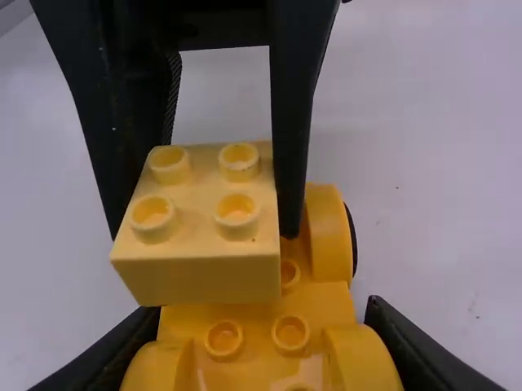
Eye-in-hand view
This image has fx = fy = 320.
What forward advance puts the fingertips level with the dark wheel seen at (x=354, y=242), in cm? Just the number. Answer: 1.1
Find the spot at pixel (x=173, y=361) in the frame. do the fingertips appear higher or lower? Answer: higher
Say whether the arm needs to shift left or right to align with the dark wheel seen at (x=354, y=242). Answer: right
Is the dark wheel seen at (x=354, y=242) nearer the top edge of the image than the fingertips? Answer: yes
